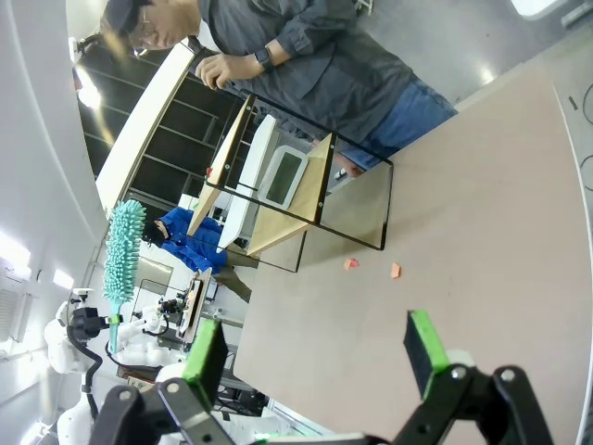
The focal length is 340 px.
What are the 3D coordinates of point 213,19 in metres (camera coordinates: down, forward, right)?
(-0.503, 0.670, -0.200)

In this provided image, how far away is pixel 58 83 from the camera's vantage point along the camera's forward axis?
189.1 cm

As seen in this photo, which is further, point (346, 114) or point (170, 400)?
point (346, 114)

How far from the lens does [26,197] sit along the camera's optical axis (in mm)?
2090

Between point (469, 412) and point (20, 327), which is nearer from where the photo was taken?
point (469, 412)

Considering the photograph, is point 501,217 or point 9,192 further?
point 9,192

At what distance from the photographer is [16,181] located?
183.6 centimetres

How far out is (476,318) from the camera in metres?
0.390

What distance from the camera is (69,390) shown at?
4.223 meters

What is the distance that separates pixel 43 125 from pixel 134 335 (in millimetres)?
1799

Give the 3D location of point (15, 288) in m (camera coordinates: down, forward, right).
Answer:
(0.551, 2.239, -2.596)

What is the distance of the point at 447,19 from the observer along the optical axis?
6.836 ft

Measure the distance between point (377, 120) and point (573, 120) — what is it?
0.496m

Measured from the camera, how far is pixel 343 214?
84.8cm

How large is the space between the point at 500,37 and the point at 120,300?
230.7 centimetres

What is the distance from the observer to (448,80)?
1.916m

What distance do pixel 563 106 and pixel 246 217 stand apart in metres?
1.895

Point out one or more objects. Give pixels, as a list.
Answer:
- shelf [289,222]
